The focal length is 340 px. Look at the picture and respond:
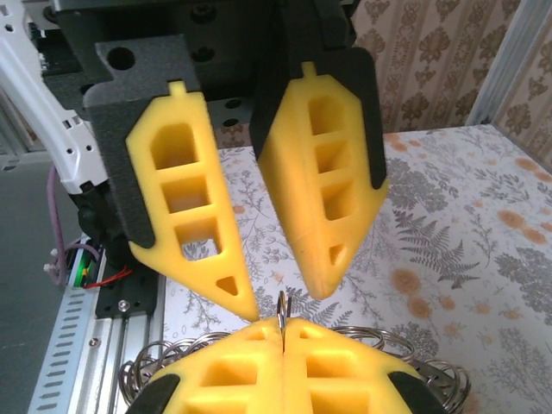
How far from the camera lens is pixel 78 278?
45.7 centimetres

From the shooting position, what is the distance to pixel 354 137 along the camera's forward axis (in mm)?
96

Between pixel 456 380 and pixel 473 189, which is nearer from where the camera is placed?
pixel 456 380

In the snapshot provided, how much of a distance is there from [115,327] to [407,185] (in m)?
0.509

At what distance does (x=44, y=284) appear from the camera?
44.8 cm

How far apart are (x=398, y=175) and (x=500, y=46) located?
391 millimetres

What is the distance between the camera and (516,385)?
1.194 feet

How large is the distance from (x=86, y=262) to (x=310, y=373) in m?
0.496

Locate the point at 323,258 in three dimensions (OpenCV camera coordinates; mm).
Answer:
(13, 15, 98)

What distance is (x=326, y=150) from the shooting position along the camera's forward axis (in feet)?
0.319

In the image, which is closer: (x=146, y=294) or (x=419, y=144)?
(x=146, y=294)

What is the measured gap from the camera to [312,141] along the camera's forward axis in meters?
0.093

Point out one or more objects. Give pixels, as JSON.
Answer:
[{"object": "keyring", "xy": [282, 304]}]

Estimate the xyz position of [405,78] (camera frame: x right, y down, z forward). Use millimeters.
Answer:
(277, -280, 728)

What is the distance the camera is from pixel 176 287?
0.447 metres

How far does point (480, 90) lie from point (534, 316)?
0.565m

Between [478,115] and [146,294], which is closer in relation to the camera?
[146,294]

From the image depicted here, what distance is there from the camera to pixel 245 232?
51.9cm
